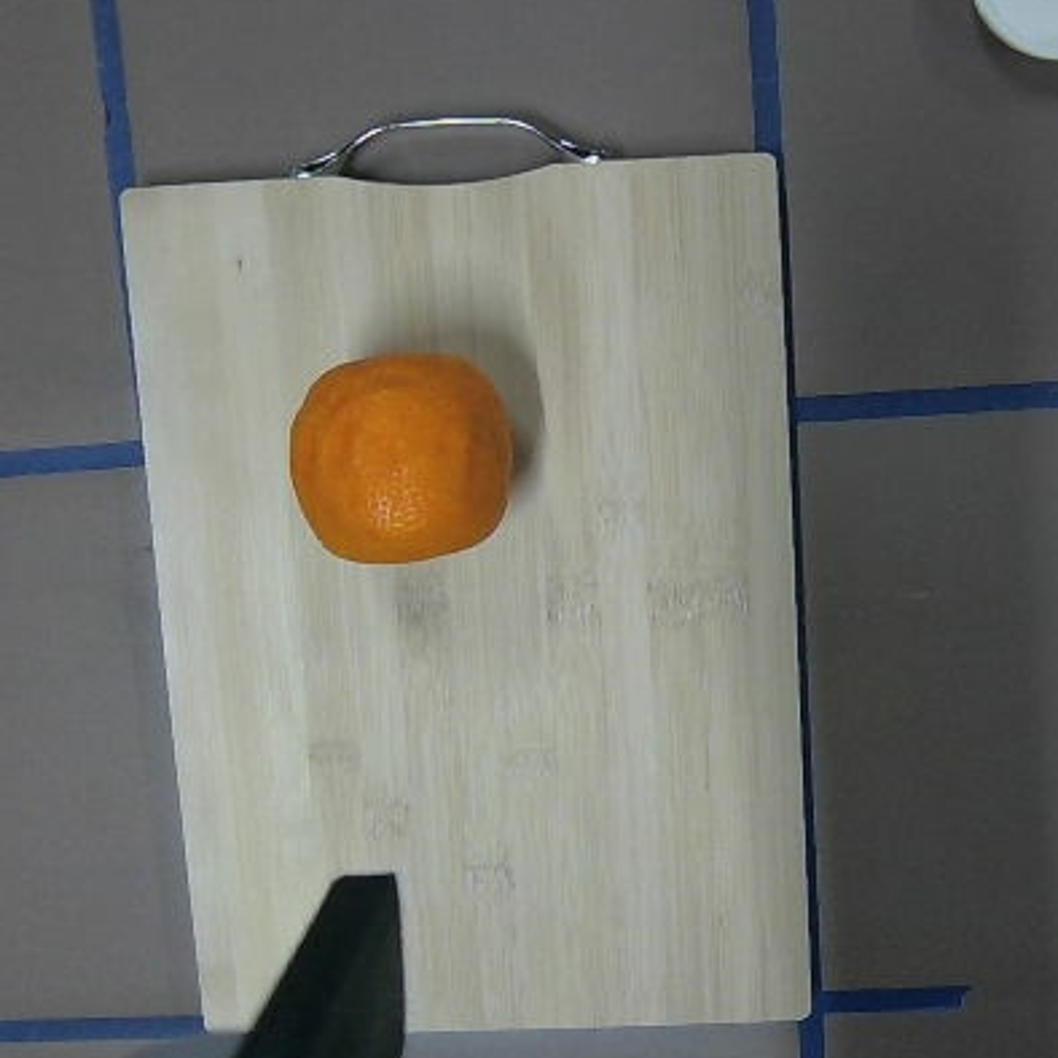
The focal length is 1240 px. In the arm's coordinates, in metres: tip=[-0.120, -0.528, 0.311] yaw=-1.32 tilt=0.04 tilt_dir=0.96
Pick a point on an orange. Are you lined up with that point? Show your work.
Orange: at (404, 457)
Spot straight below the gripper: (735, 547)
Error right in the picture ≈ -0.105 m
Error up in the picture ≈ 0.041 m
Picture right, in the arm's axes = (cos(yaw), sin(yaw)) = (cos(-1.32), sin(-1.32)) = (0.248, -0.969)
Picture up, in the arm's axes = (-sin(yaw), cos(yaw)) = (0.969, 0.248)
Move = error right × picture right + error up × picture up = -0.105 × (0.248, -0.969) + 0.041 × (0.969, 0.248) = (0.014, 0.112) m
Target = tip + move = (-0.120, -0.528) + (0.014, 0.112) = (-0.106, -0.416) m
Length of the move = √(0.014² + 0.112²) = 0.113 m
Lined up (within 0.02 m)? 0.113 ≥ 0.02, so no
